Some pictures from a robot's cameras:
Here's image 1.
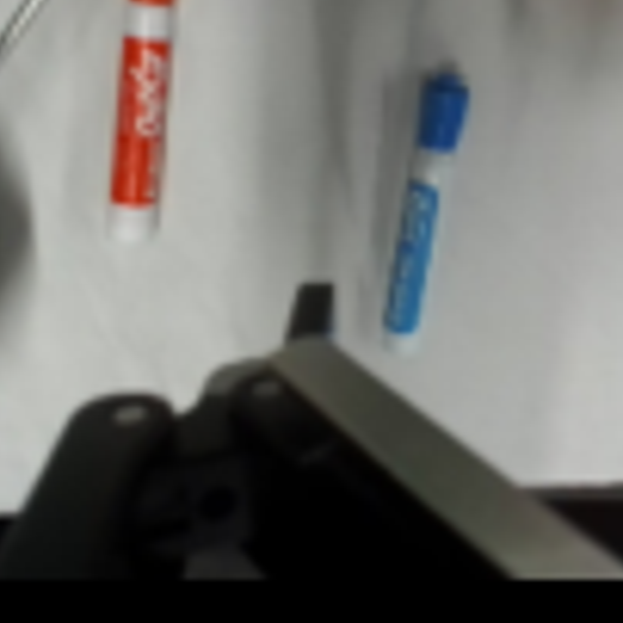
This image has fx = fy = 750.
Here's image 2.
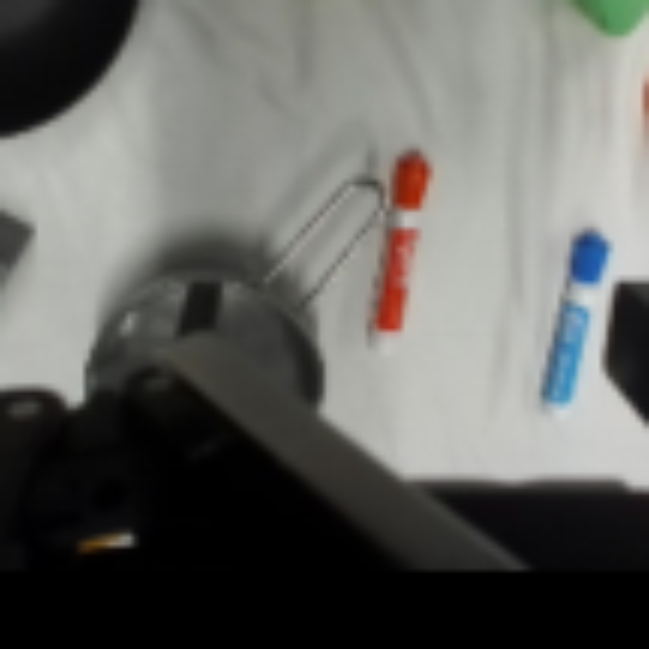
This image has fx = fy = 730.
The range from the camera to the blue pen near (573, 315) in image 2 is 465 millimeters.
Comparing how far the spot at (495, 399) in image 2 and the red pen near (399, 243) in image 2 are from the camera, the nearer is the red pen near (399, 243) in image 2.
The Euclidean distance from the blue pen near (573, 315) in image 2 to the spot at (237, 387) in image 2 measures 400 millimeters.
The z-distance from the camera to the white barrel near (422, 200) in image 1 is 293 millimeters.
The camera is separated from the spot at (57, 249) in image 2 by 411 millimeters.
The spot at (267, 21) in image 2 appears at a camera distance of 365 millimeters.
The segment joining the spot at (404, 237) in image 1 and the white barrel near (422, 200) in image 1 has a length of 18 millimeters.
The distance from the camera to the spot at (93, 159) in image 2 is 388 millimeters.
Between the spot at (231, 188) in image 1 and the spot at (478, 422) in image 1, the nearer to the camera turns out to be the spot at (231, 188) in image 1.
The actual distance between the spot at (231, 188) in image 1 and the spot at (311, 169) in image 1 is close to 33 millimeters.
